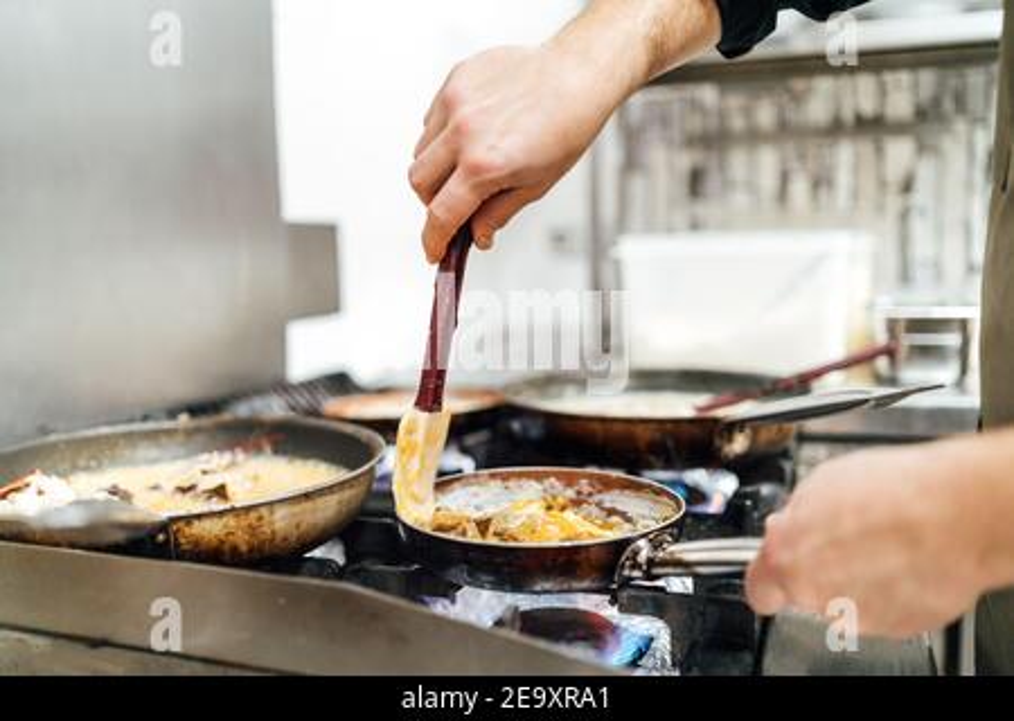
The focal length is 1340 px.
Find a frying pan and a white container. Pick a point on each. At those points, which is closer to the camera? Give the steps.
Frying pan: pixel (681, 429), depth ~ 116.6 cm
White container: pixel (742, 298), depth ~ 212.4 cm
Compare the depths: 116.6 < 212.4
Closer to the camera: frying pan
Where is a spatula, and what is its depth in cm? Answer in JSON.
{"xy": [431, 395], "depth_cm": 100.0}
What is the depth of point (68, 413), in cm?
122.2
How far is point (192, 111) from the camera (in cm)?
139.2
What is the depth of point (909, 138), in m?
2.816
